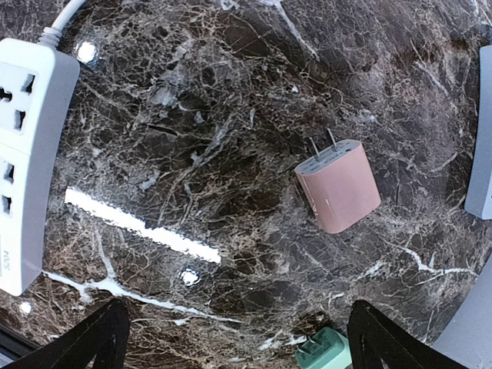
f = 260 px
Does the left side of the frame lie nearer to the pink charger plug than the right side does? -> no
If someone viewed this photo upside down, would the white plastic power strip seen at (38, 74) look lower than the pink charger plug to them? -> yes
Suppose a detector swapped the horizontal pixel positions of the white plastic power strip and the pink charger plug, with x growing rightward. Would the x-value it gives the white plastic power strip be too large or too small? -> too large
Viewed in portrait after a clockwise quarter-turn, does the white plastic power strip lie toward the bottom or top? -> top
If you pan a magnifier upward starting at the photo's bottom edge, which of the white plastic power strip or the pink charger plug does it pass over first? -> the pink charger plug
